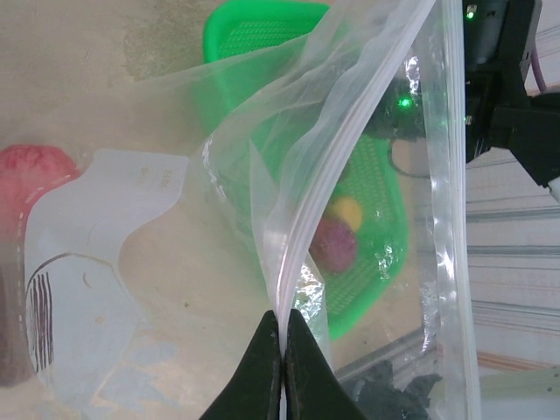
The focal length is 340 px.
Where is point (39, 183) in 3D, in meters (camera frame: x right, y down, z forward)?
(-0.198, -0.021, 0.283)

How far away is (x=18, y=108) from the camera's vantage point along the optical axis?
28.1 cm

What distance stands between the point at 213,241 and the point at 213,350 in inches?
4.79

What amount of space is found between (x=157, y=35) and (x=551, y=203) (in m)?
0.719

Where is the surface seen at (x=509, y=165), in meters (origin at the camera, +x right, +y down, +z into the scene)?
(0.470, -0.085, 0.680)

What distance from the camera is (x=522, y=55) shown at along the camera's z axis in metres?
0.270

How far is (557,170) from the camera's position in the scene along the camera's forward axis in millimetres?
275

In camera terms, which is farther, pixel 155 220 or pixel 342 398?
pixel 155 220

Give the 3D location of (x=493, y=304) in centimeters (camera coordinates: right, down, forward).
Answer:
(44.7, 20.0, 69.6)

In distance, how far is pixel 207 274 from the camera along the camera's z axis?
37.9 cm

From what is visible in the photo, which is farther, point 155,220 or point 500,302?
point 500,302

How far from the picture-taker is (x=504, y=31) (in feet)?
0.887

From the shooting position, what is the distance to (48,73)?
11.72 inches

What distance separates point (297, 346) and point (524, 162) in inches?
12.01

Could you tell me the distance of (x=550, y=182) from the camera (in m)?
0.282

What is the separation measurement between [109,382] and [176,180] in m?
0.202

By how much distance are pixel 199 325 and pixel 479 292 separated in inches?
24.36

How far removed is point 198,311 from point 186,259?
0.059 metres

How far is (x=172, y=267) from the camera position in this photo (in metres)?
0.361

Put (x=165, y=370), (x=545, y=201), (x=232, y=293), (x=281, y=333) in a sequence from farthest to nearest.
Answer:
(x=545, y=201)
(x=232, y=293)
(x=165, y=370)
(x=281, y=333)

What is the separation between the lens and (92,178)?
12.27 inches

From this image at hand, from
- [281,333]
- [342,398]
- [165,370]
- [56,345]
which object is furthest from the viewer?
[165,370]

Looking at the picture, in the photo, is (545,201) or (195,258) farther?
(545,201)
